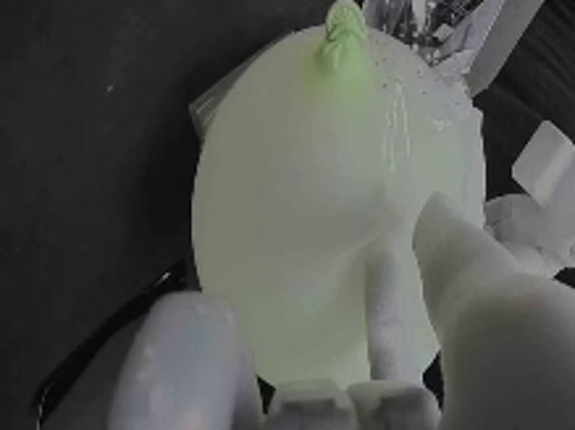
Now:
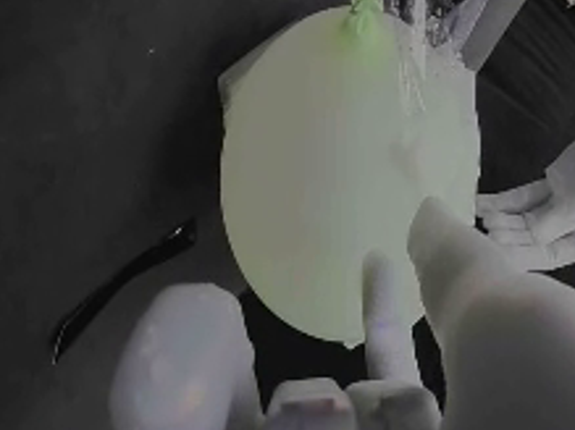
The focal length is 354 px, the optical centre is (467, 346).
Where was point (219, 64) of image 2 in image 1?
[191, 92]
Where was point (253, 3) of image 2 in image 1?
[230, 20]
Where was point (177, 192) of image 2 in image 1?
[159, 236]
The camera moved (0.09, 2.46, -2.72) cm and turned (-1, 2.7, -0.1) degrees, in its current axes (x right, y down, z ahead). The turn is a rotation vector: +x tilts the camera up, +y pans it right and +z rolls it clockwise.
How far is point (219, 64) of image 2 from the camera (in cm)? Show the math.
Match in image 1: (191, 92)
Lens distortion: too large to triangulate
Estimated depth: about 13.9 cm
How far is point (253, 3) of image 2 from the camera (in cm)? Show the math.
Match in image 1: (230, 20)
Lens distortion: too large to triangulate
Estimated depth: about 13.2 cm
